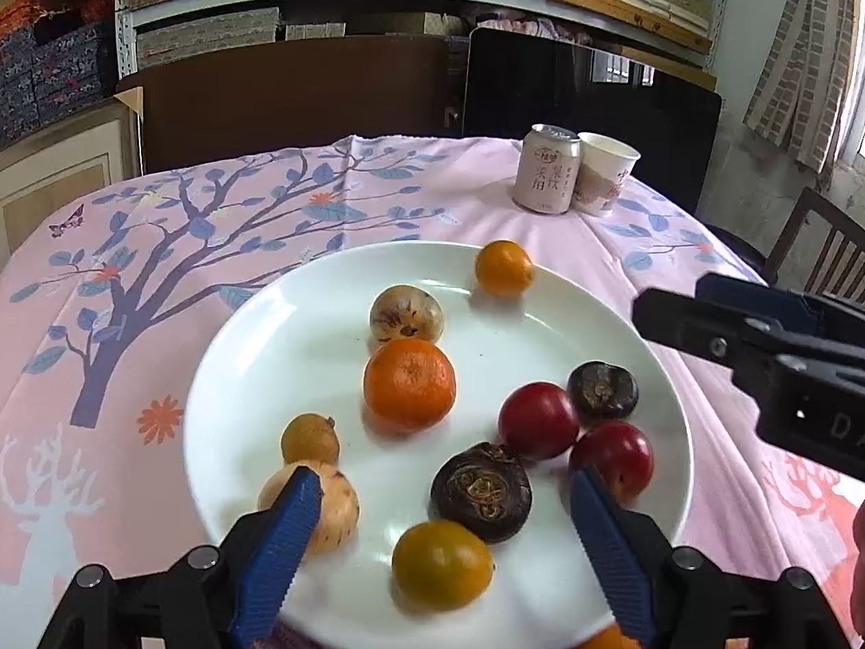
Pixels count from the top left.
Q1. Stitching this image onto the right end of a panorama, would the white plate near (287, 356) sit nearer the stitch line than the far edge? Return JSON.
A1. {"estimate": "yes"}

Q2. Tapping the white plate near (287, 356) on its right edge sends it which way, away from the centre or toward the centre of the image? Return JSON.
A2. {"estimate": "away from the centre"}

